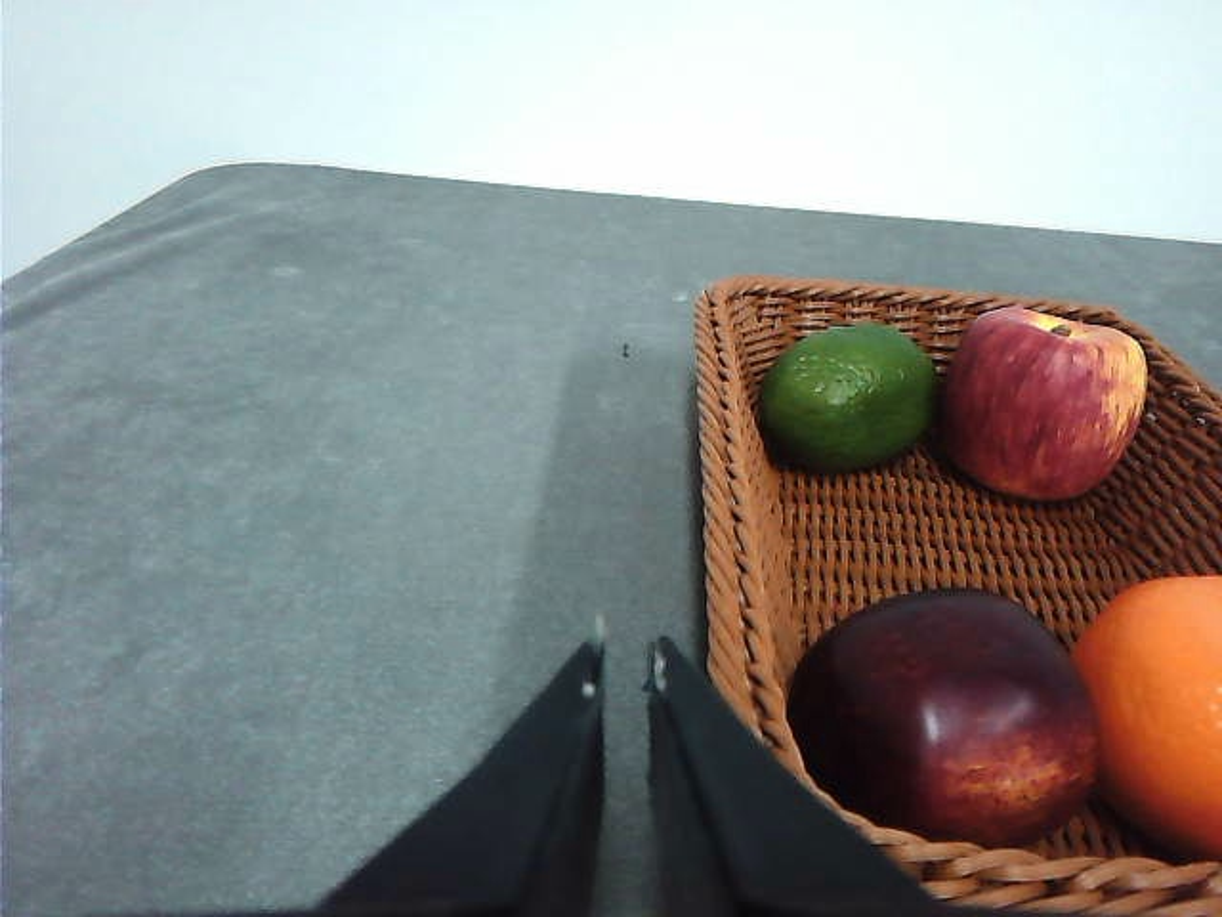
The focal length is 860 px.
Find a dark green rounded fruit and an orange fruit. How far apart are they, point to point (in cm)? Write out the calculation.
Dark green rounded fruit: at (848, 396), depth: about 33.0 cm
Orange fruit: at (1161, 707), depth: about 20.1 cm
Offset across the image: about 9.0 cm
Depth offset = 33.0 - 20.1 = 12.9 cm
Straight-line distance = sqrt(offset across the image^2 + depth offset^2) = sqrt(9.0^2 + 12.9^2) = 15.7 cm
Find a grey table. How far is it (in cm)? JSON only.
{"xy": [323, 497], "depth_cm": 34.4}
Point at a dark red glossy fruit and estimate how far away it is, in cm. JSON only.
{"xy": [944, 711], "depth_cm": 18.8}
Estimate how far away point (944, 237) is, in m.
0.685
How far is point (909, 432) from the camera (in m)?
0.349
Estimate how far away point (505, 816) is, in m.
0.081
